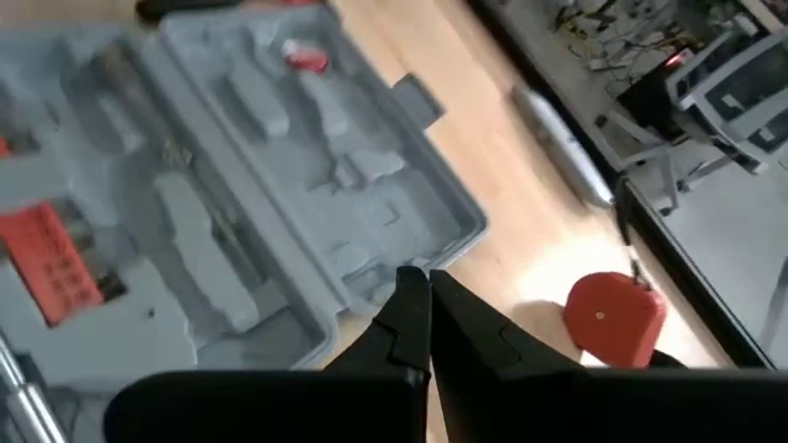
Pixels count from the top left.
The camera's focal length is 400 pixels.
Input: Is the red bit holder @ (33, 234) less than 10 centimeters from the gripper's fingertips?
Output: no
